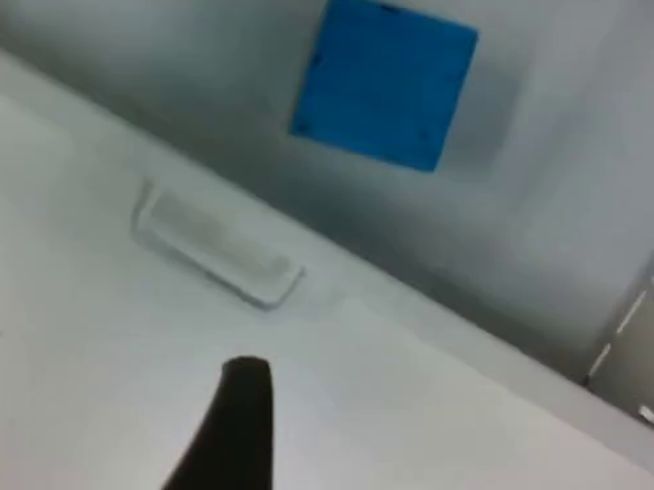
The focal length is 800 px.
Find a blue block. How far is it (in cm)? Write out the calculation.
Position in the image: (387, 71)
Endpoints: (311, 60), (457, 103)
Size in the image = sqrt((457 - 311)**2 + (103 - 60)**2) = 152 px
Actual size ~ 5.1 cm
Depth = focal length * actual size / size in the image = 800 * 5.1 / 152 = 26.8 cm
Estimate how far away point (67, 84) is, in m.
0.322
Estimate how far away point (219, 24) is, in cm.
32.3
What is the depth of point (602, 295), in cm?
32.1
